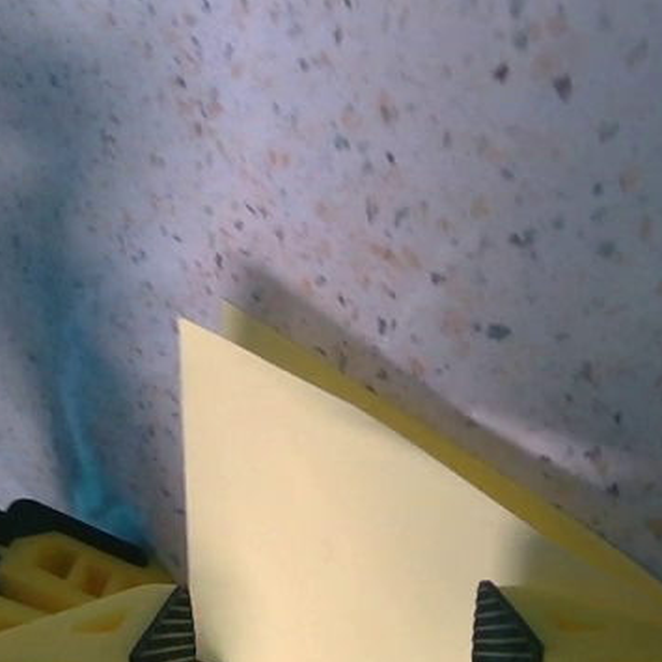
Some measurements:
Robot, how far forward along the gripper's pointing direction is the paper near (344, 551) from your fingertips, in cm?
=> About 3.2 centimeters, forward only.
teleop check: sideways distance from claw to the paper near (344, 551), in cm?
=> That's 0.2 centimeters to the right.
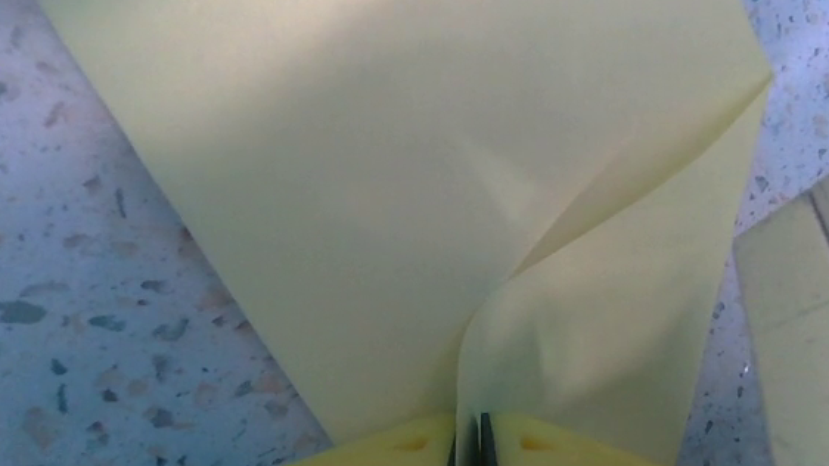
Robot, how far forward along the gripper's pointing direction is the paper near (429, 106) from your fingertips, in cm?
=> About 1.7 centimeters, forward only.
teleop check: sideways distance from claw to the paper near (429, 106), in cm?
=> That's 0.7 centimeters to the left.
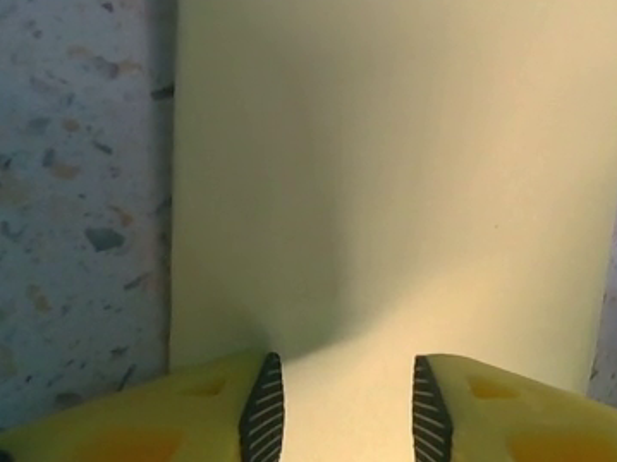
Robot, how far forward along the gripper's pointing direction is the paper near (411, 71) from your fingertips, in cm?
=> About 1.8 centimeters, forward only.
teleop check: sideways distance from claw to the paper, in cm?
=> That's 0.9 centimeters to the right.
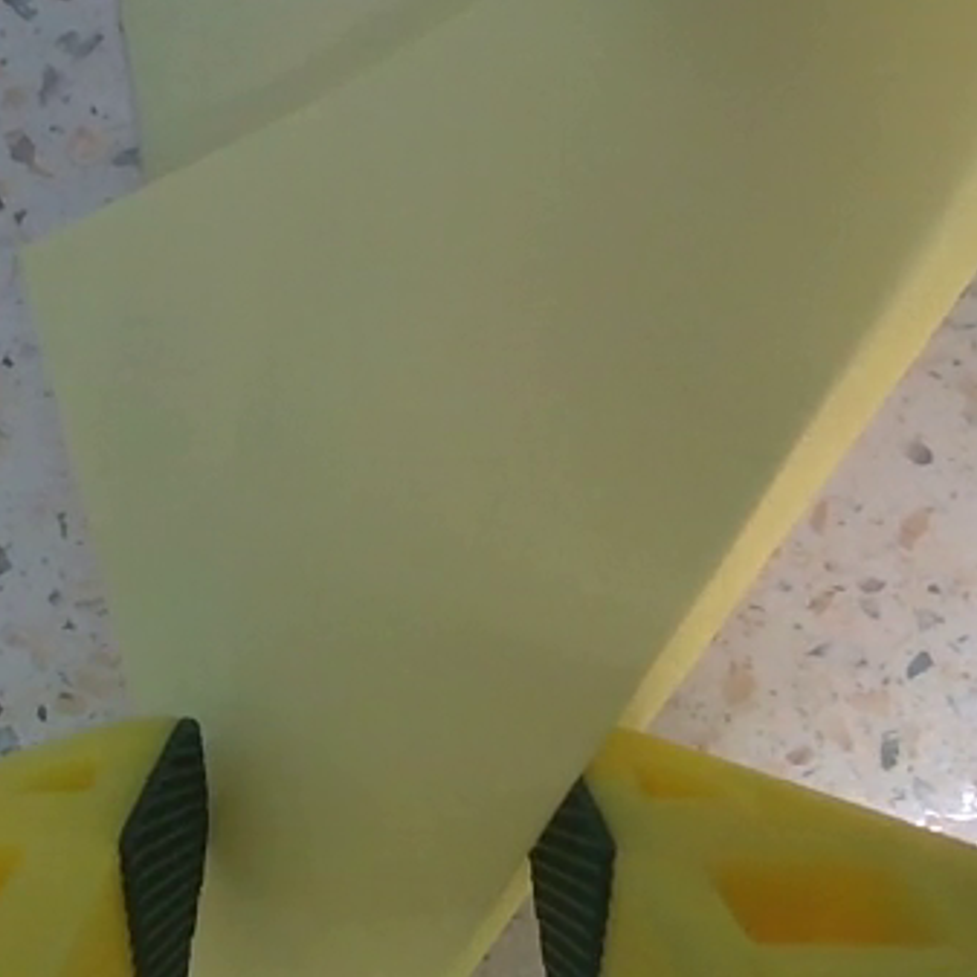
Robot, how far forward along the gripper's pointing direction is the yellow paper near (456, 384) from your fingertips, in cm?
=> About 1.4 centimeters, forward only.
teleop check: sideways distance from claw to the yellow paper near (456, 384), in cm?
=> That's 0.7 centimeters to the right.
